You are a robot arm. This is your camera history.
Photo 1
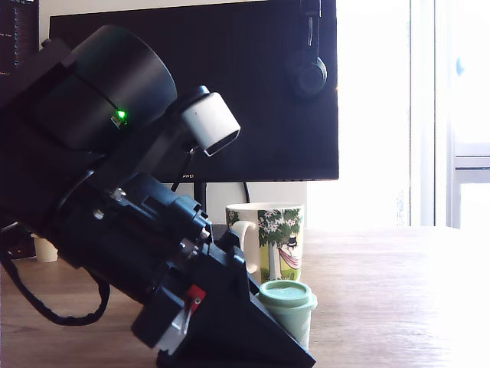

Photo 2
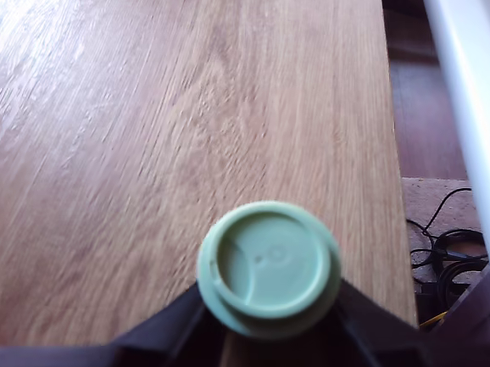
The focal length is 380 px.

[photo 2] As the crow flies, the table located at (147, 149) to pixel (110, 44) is 7.8 centimeters.
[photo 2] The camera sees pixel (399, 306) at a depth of 12.7 centimeters.
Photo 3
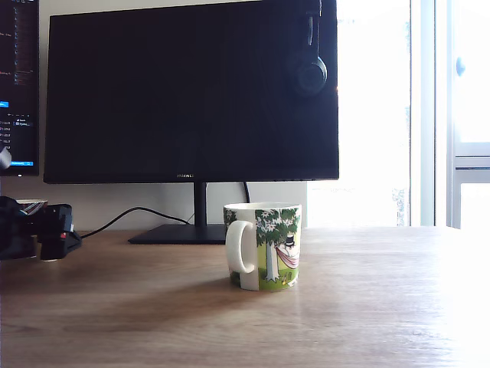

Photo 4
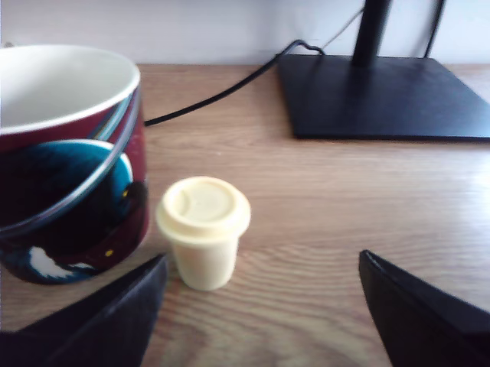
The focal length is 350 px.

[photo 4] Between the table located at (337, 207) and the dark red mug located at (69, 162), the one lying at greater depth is the table.
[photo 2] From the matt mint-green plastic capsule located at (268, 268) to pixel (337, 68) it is 13.5 centimeters.
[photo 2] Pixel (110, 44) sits 20.9 centimeters from the camera.
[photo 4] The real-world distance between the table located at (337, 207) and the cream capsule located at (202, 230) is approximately 10.5 centimeters.
